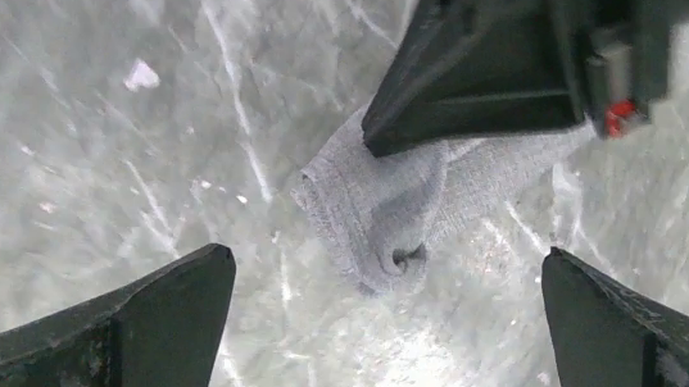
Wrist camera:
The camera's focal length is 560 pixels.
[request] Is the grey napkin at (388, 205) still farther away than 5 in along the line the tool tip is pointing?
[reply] No.
